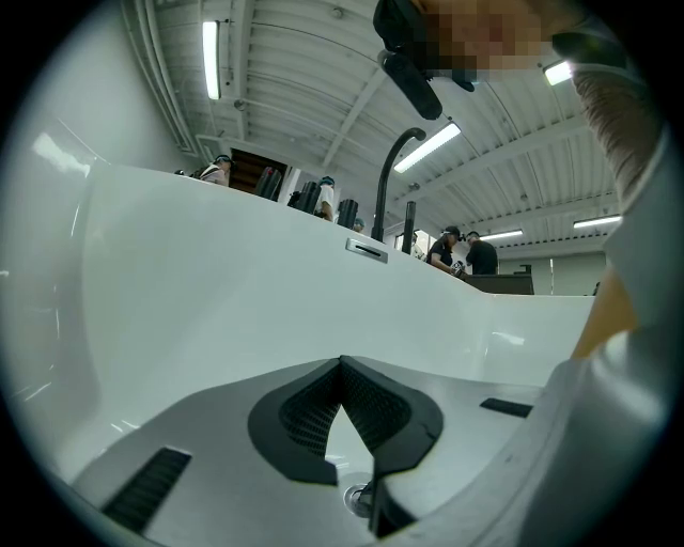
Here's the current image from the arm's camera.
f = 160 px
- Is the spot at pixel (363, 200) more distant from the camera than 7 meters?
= no
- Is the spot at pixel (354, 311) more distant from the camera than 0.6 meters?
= no
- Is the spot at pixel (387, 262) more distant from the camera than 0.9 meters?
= no
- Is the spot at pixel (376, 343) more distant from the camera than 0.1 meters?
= yes
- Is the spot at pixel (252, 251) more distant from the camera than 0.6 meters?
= no
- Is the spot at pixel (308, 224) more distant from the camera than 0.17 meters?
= yes
